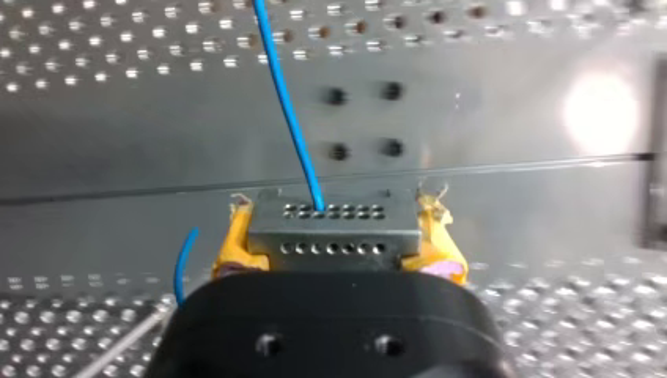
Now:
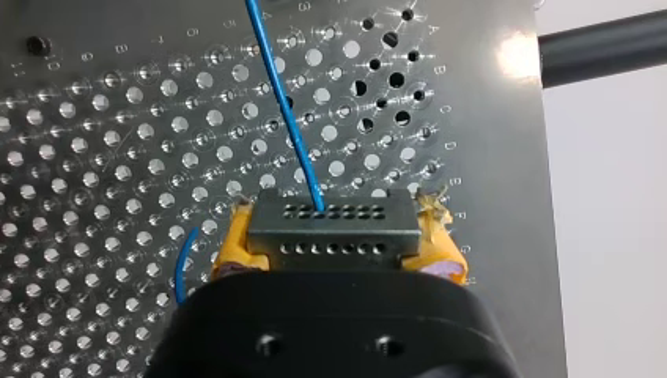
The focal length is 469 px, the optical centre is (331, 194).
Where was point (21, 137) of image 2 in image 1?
hidden
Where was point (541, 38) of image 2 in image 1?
out of view
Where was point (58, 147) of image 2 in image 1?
hidden
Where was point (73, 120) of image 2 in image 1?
hidden
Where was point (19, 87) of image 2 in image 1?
hidden
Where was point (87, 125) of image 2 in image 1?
hidden
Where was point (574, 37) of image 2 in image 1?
out of view
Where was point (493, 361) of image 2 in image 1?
on the gripper
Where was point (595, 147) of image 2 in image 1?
out of view
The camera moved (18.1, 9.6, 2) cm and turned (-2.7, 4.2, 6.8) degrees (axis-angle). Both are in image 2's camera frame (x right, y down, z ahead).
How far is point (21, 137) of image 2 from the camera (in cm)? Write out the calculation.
In image 1: hidden, so can't triangulate
Depth by eye ~ 27.0 cm
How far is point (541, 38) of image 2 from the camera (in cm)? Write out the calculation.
In image 1: out of view, so can't triangulate
Depth by eye ~ 26.9 cm
